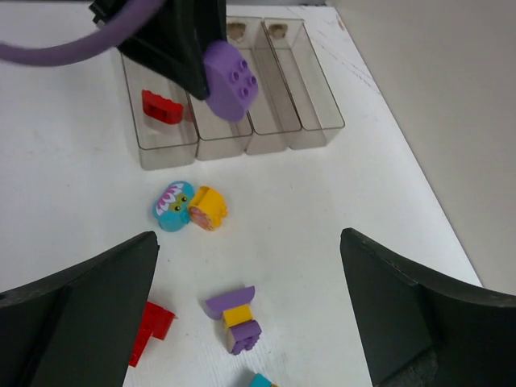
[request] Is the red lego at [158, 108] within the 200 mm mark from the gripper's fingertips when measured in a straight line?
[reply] Nope.
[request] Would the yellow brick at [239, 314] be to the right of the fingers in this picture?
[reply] Nope.
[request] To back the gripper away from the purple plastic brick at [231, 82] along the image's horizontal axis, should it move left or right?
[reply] Right.
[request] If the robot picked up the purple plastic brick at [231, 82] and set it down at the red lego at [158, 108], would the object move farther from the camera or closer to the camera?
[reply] Farther.
